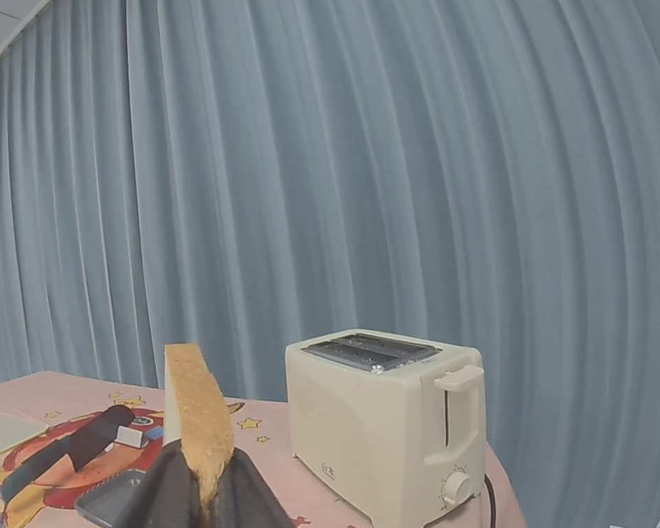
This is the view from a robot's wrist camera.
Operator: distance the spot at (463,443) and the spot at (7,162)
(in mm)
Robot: 2724 millimetres or so.
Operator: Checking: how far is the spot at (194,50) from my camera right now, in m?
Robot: Depth: 1.253 metres.
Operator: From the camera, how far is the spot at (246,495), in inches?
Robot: It's roughly 2.6 inches from the lens.
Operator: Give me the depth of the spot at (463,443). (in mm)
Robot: About 336 millimetres.
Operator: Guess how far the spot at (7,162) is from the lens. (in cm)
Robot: 168.6 centimetres, roughly.
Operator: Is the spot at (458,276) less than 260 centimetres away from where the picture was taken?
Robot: Yes
